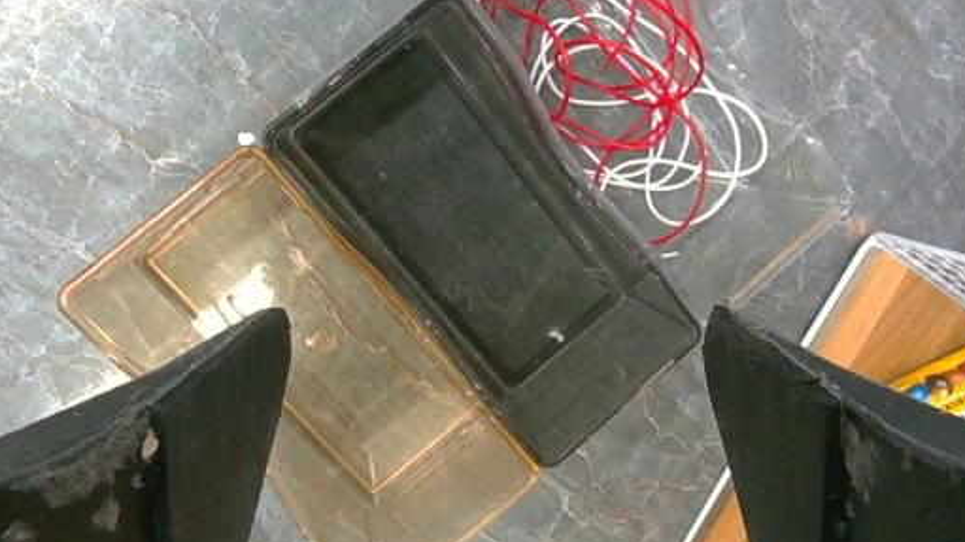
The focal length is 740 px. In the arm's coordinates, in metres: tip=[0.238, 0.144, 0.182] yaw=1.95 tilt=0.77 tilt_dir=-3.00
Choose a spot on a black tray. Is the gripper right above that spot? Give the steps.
Black tray: pixel (473, 218)
Spot straight below the gripper: (404, 227)
Offset right in the image: about 0.030 m
Offset up in the image: about 0.002 m
Image right, in the arm's axes = (cos(yaw), sin(yaw)) = (cos(1.95), sin(1.95)) = (-0.370, 0.929)
Image up, in the arm's axes = (-sin(yaw), cos(yaw)) = (-0.929, -0.370)
Move = offset right * image right + offset up * image up = 0.030 * (-0.370, 0.929) + 0.002 * (-0.929, -0.370) = (-0.013, 0.027) m
New position = tip + move = (0.238, 0.144) + (-0.013, 0.027) = (0.225, 0.171) m
Distance to move = sqrt((-0.013)^2 + 0.027^2) = 0.030 m
Lined up (within 0.02 m)? 0.030 >= 0.02, so no
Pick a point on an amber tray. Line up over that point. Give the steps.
Amber tray: pixel (321, 388)
Spot straight below the gripper: (404, 227)
Offset right in the image: about -0.036 m
Offset up in the image: about -0.069 m
Image right, in the arm's axes = (cos(yaw), sin(yaw)) = (cos(1.95), sin(1.95)) = (-0.370, 0.929)
Image up, in the arm's axes = (-sin(yaw), cos(yaw)) = (-0.929, -0.370)
Move = offset right * image right + offset up * image up = -0.036 * (-0.370, 0.929) + (-0.069) * (-0.929, -0.370) = (0.077, -0.008) m
New position = tip + move = (0.238, 0.144) + (0.077, -0.008) = (0.315, 0.136) m
Distance to move = sqrt(0.077^2 + (-0.008)^2) = 0.077 m
Already lined up (within 0.02 m)? 0.077 >= 0.02, so no
